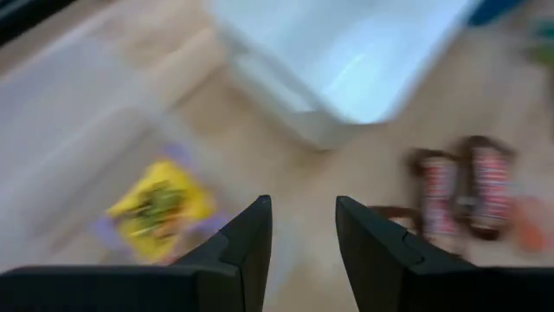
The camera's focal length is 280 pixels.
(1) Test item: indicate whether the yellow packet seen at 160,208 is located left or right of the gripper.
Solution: Going by the photo, left.
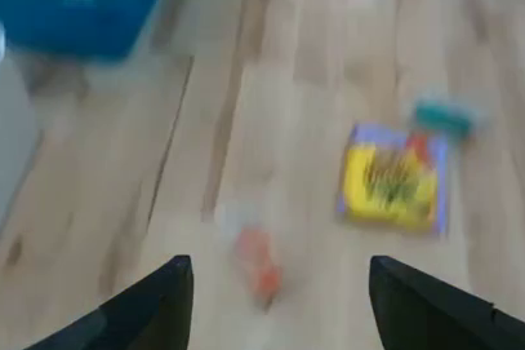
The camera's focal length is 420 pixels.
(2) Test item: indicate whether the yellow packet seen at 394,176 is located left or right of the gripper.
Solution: Going by the photo, right.
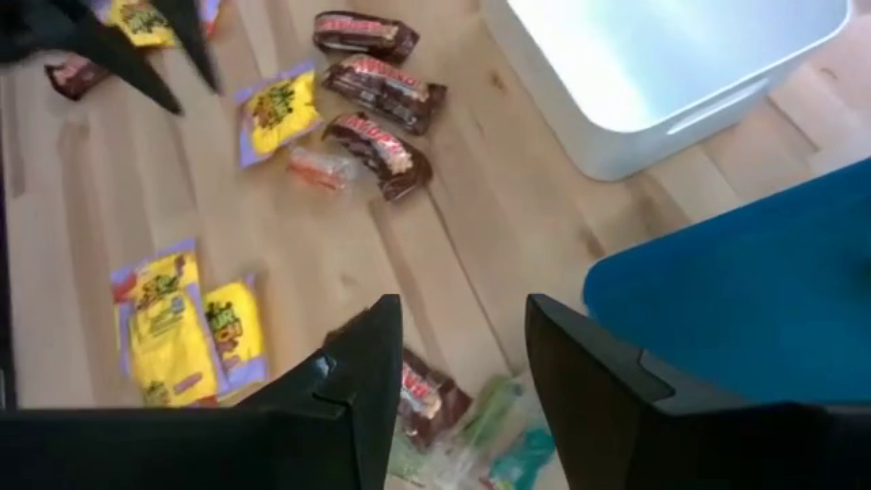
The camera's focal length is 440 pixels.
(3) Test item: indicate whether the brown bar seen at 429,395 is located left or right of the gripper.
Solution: Going by the photo, left.
